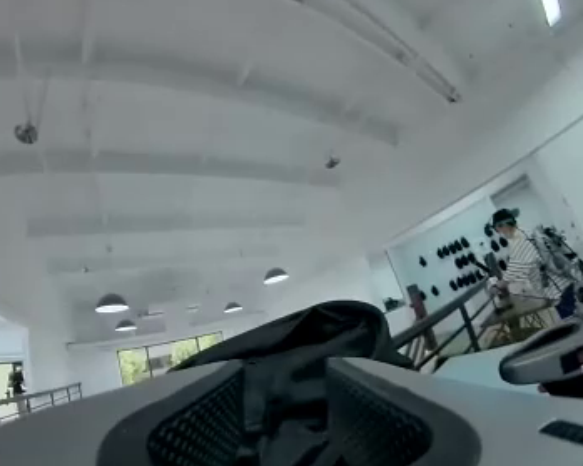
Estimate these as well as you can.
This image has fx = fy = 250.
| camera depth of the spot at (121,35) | 1.52 meters |
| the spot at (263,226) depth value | 5.42 meters |
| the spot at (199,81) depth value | 2.17 meters |
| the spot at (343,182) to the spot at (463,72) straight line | 3.04 meters |
